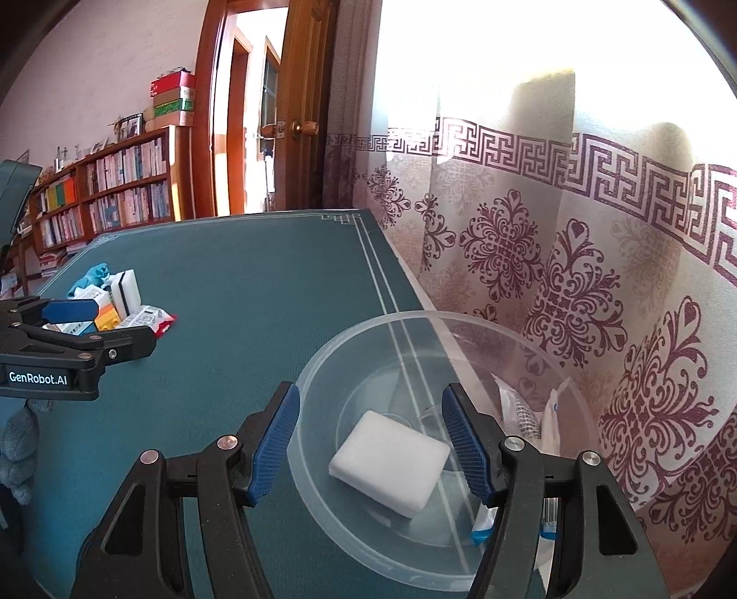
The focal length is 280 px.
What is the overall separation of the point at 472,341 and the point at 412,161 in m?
0.352

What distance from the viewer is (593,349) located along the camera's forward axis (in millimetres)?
189

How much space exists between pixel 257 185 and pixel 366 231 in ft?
9.551

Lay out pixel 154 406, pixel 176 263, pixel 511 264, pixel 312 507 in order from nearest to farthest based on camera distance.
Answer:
pixel 312 507 < pixel 154 406 < pixel 511 264 < pixel 176 263

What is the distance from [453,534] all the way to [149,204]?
72.36 inches

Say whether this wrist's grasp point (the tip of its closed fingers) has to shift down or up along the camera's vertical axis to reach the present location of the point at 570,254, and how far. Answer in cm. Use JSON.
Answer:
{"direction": "up", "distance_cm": 8.2}

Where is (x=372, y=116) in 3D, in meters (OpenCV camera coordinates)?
(0.011, -0.538, 0.647)

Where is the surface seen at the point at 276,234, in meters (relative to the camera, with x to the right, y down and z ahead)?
(-0.170, -0.144, 0.492)

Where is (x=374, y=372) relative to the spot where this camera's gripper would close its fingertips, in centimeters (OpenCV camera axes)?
(0.4, 1.4, 11.0)

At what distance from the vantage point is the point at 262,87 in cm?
230.0

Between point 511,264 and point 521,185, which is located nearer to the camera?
point 521,185

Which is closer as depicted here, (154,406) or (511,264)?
(154,406)

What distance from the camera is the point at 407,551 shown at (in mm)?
119

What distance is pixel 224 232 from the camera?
0.495 meters

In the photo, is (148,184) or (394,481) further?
(148,184)

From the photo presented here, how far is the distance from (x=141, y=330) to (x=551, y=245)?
35.0cm

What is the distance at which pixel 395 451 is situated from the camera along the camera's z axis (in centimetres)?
14.9

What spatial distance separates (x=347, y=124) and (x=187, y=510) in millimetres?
1155

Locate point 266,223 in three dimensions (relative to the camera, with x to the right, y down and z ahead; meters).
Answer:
(-0.210, -0.183, 0.541)

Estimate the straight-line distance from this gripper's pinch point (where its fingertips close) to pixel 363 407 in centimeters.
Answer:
8.7

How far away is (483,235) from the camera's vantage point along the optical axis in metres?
0.336

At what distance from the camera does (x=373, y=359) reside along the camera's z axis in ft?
0.792

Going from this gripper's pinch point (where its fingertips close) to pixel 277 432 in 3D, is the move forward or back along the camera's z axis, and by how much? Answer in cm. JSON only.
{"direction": "back", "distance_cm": 4.1}

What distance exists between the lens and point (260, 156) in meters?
2.681

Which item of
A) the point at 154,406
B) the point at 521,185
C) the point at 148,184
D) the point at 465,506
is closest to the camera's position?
the point at 465,506

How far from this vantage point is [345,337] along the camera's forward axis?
0.225 m

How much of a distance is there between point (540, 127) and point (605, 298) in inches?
7.58
